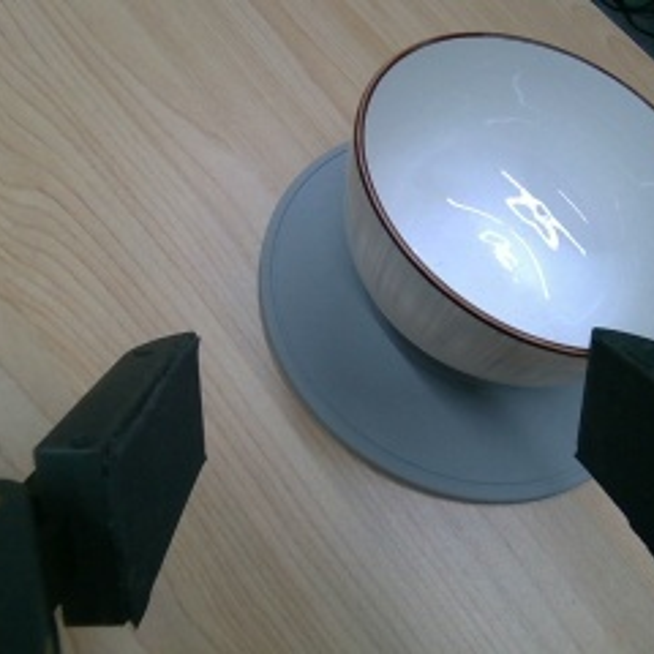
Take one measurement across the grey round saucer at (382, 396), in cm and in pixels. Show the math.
Actual size ≈ 13.7 cm
Edges: (271, 224), (541, 497)
Size in the image = √((541 - 271)² + (497 - 224)²) = 384 px
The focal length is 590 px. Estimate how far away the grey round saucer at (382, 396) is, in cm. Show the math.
Distance = focal length · actual size / size in the image = 590 · 13.7 / 384 = 21.0 cm
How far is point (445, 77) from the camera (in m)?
0.187
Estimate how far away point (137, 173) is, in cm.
22.6
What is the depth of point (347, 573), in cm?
18.0
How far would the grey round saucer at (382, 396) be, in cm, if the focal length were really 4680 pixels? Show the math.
Distance = focal length · actual size / size in the image = 4680 · 13.7 / 384 = 167.0 cm
